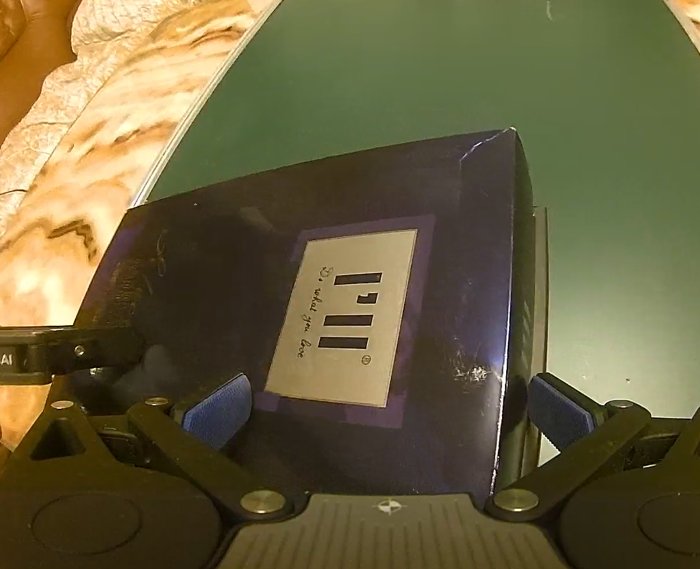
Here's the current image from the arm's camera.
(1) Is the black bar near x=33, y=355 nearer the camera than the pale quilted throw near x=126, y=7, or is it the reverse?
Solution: the black bar
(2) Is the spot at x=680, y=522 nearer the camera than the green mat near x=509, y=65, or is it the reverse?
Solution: the spot at x=680, y=522
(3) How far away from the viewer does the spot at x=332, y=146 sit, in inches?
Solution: 13.2 inches
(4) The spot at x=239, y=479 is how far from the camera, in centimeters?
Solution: 6.4 centimeters
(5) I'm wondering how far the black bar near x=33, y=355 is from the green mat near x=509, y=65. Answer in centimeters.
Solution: 39.6 centimeters
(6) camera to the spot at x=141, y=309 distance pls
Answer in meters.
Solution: 0.188 meters
